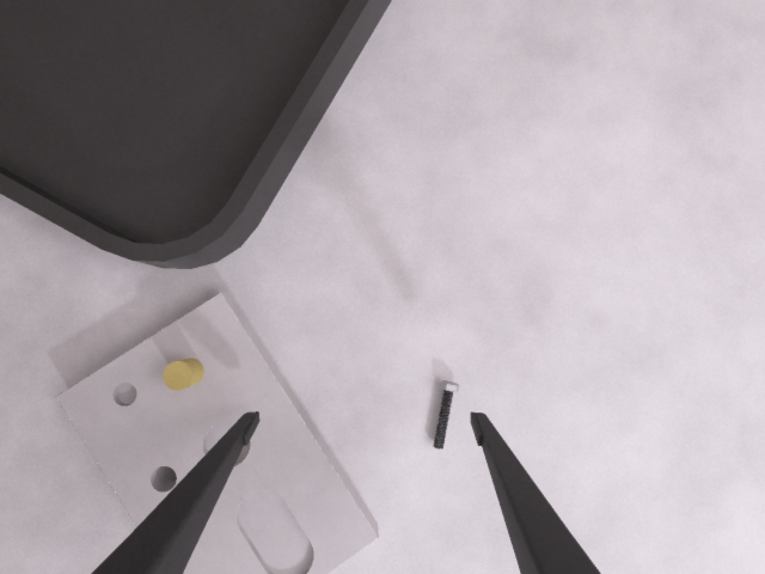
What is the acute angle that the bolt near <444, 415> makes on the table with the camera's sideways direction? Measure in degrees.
79

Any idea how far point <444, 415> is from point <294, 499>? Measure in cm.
7

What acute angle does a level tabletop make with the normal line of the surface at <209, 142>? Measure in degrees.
90

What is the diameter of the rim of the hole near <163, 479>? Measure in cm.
1

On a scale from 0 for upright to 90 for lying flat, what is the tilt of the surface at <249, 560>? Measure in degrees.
89

